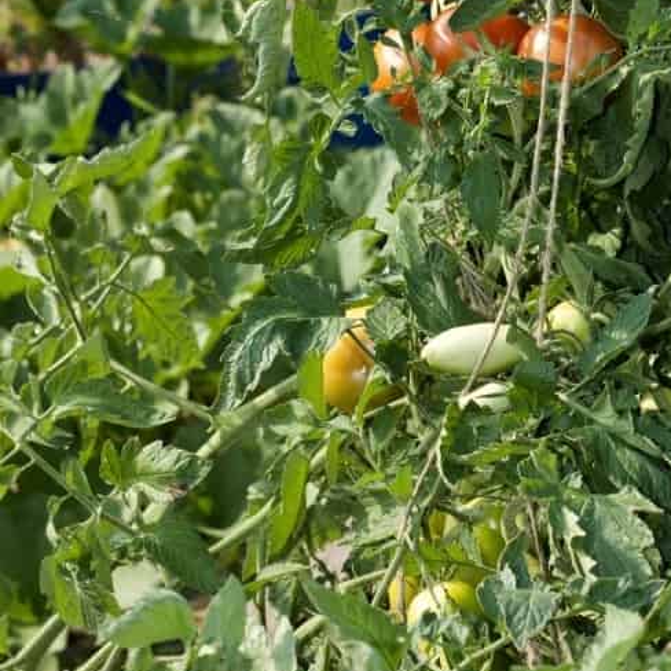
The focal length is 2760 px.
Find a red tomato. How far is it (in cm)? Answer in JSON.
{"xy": [465, 40], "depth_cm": 179.6}
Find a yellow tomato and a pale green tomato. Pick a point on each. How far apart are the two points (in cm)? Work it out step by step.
Yellow tomato: pixel (348, 370), depth ≈ 184.7 cm
Pale green tomato: pixel (469, 351), depth ≈ 168.8 cm
Gap in the image plane ≈ 8.8 cm
Depth gap = 184.7 − 168.8 = 15.9 cm
Total distance = √(gap in the image plane² + depth gap²) = √(8.8² + 15.9²) = 18.2 cm
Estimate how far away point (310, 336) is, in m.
1.710
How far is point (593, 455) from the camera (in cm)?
166.2
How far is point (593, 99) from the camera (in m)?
1.740
